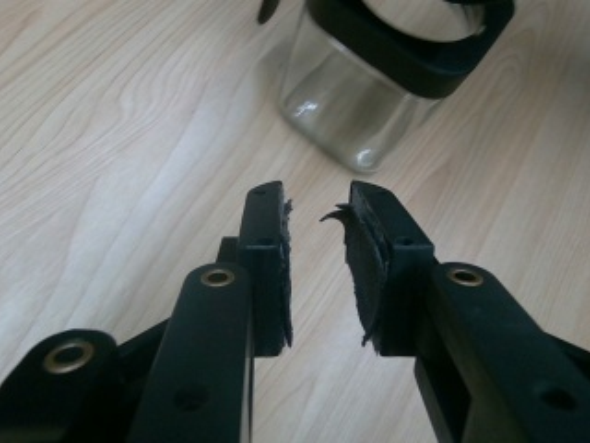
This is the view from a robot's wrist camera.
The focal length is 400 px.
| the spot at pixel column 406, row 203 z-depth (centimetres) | 21.8 |
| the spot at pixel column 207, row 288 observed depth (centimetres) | 7.2 |
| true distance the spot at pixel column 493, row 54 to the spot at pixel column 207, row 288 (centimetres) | 29.0 |
